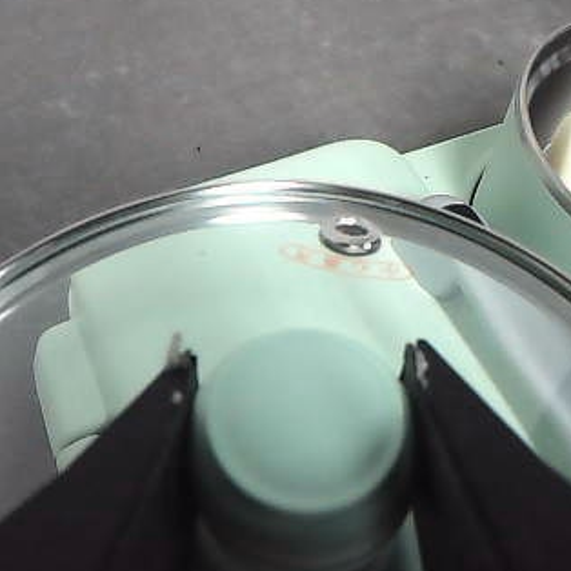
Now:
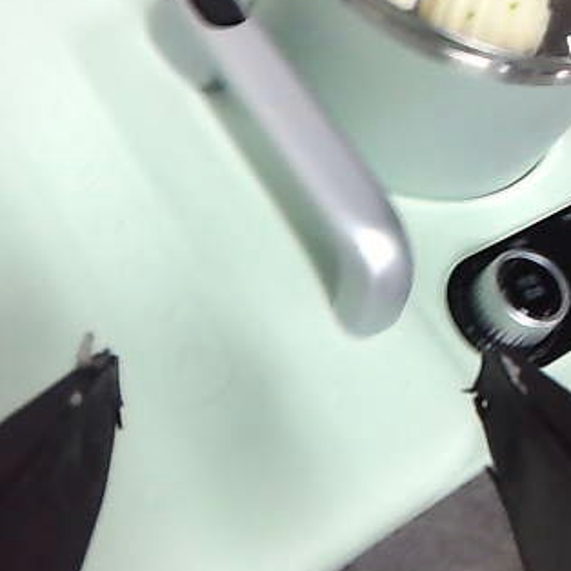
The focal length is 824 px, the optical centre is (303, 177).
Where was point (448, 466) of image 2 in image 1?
out of view
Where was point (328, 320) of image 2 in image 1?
hidden
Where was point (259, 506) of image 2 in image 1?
out of view
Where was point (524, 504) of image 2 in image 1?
on the gripper
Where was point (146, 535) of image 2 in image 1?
out of view
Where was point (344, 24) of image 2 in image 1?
out of view
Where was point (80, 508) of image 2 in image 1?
on the gripper
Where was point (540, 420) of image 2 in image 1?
on the gripper
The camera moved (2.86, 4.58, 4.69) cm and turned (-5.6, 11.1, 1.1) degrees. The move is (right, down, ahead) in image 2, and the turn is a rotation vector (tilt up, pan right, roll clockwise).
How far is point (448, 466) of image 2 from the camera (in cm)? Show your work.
In image 1: out of view, so can't triangulate
Depth ≈ 25.5 cm
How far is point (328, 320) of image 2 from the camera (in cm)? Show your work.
In image 1: hidden, so can't triangulate
Depth ≈ 26.8 cm
